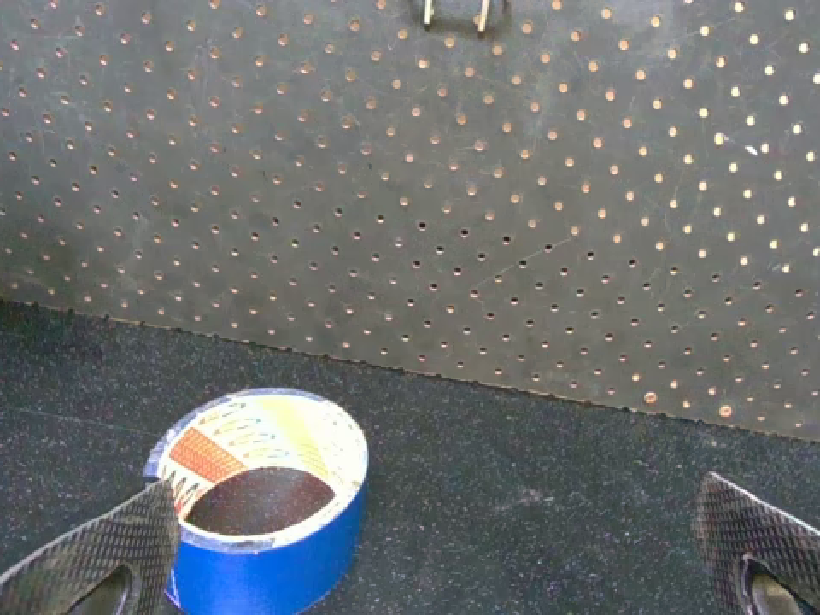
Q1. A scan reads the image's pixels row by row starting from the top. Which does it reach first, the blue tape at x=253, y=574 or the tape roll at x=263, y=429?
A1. The tape roll.

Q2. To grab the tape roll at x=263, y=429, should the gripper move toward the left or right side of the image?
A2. Left.

